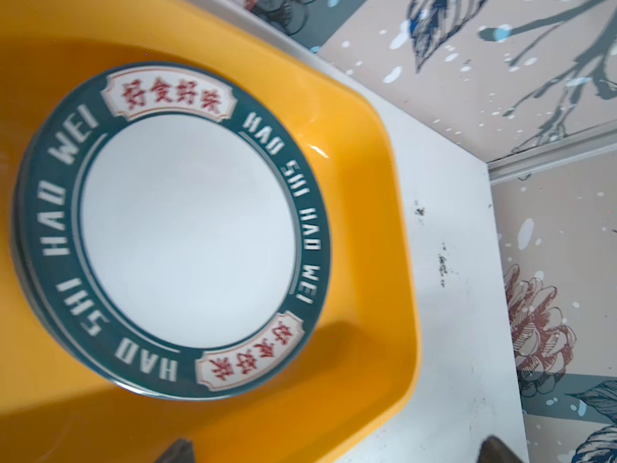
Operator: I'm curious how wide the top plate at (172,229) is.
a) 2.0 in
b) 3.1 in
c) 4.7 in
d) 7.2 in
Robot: d
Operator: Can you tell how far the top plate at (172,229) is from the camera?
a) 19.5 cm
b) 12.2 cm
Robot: a
